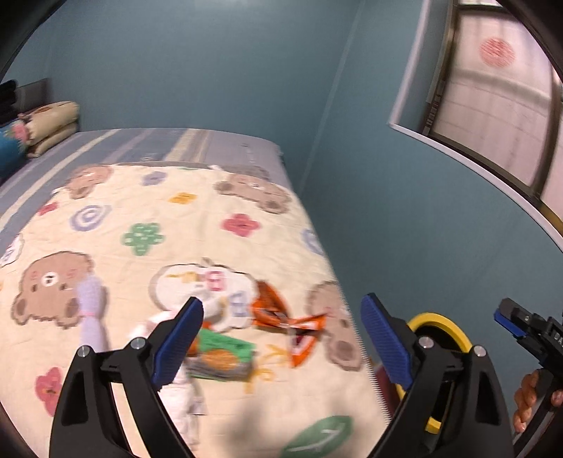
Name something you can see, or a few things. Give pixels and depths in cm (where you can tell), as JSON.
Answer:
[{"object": "cream quilt", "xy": [175, 229], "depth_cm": 43.3}, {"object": "frosted window", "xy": [493, 105]}, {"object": "pale lilac twisted wrapper", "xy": [92, 310]}, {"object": "green printed packet", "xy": [221, 356], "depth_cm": 23.3}, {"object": "orange crinkled snack wrapper", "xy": [277, 310], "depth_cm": 30.3}, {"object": "grey-blue striped sheet", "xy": [158, 144], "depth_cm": 96.7}]

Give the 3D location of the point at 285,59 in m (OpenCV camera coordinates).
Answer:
(0.030, -1.263, 1.131)

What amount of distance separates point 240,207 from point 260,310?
31.0cm

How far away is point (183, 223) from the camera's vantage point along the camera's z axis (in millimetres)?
451

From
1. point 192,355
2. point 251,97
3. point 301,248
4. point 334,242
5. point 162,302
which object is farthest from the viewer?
point 251,97

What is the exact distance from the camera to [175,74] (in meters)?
1.059

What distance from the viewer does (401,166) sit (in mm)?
718

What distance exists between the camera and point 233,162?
0.913 m

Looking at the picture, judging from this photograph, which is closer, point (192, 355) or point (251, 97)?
point (192, 355)

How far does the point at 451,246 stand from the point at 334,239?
0.736 m

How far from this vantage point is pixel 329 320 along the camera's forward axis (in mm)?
349

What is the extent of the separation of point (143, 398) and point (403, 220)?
32.91 inches

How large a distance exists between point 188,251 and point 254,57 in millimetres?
1455

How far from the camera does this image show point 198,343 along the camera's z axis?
239 millimetres

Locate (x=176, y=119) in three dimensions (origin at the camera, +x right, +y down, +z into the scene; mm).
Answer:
(-776, -889, 1286)

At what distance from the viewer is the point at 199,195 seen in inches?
21.24

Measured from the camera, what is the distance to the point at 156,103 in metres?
1.164
